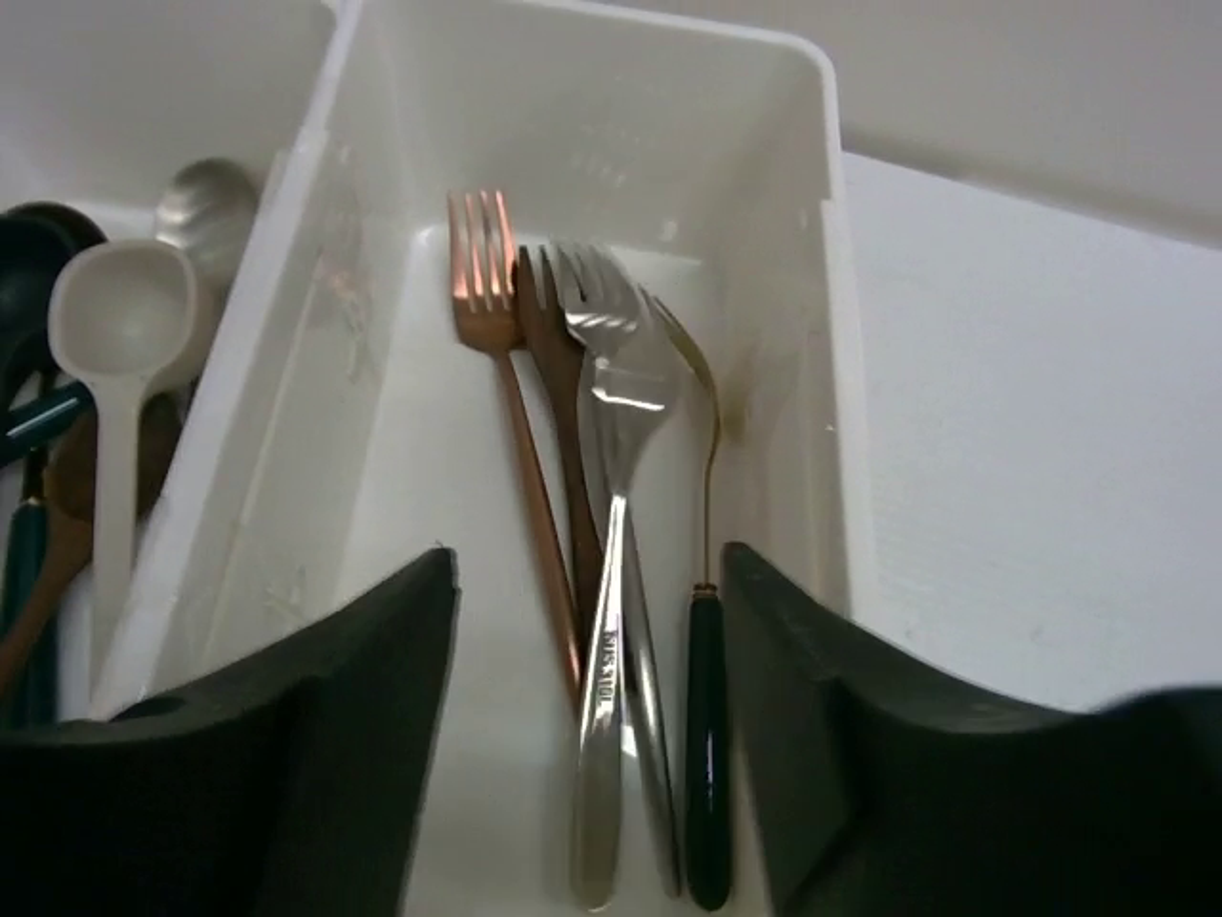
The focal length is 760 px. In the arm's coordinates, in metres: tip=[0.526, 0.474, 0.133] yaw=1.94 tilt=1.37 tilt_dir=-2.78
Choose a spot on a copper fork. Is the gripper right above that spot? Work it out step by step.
Copper fork: at (482, 249)
Going straight down, the gripper lands at: (578, 662)
Offset right in the image ≈ -0.039 m
Offset up in the image ≈ 0.146 m
Image right, in the arm's axes = (cos(yaw), sin(yaw)) = (cos(1.94), sin(1.94)) = (-0.361, 0.933)
Image up, in the arm's axes = (-sin(yaw), cos(yaw)) = (-0.933, -0.361)
Move = offset right × image right + offset up × image up = -0.039 × (-0.361, 0.933) + 0.146 × (-0.933, -0.361) = (-0.122, -0.089) m
Target = tip + move = (0.526, 0.474) + (-0.122, -0.089) = (0.404, 0.385) m
Distance to move = √((-0.122)² + (-0.089)²) = 0.151 m
Lined up (within 0.02 m)? 0.151 ≥ 0.02, so no
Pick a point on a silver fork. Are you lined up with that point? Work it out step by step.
Silver fork: at (634, 386)
Going straight down, the gripper lands at: (578, 662)
Offset right in the image ≈ 0.018 m
Offset up in the image ≈ 0.096 m
Image right, in the arm's axes = (cos(yaw), sin(yaw)) = (cos(1.94), sin(1.94)) = (-0.361, 0.933)
Image up, in the arm's axes = (-sin(yaw), cos(yaw)) = (-0.933, -0.361)
Move = offset right × image right + offset up × image up = 0.018 × (-0.361, 0.933) + 0.096 × (-0.933, -0.361) = (-0.096, -0.018) m
Target = tip + move = (0.526, 0.474) + (-0.096, -0.018) = (0.430, 0.456) m
Distance to move = √((-0.096)² + (-0.018)²) = 0.098 m
Lined up (within 0.02 m)? 0.098 ≥ 0.02, so no
